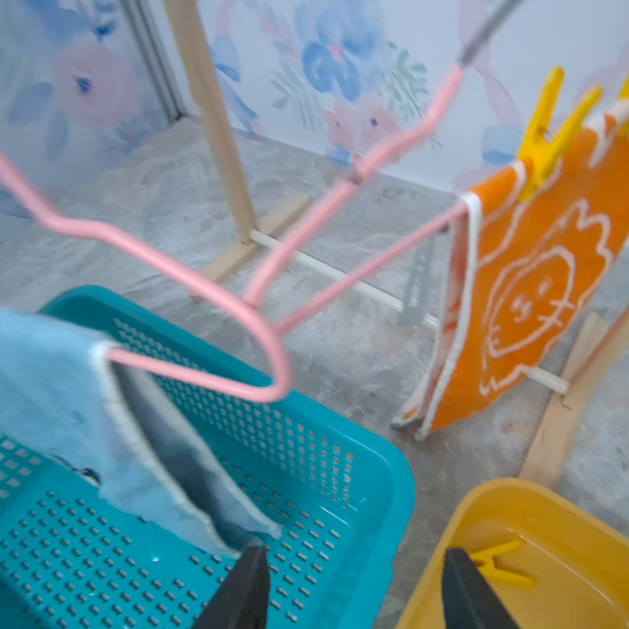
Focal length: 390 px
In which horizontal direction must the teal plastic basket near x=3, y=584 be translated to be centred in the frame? Right
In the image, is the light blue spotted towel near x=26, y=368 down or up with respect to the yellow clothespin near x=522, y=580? Up
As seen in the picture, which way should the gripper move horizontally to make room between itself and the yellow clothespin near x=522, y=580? Left
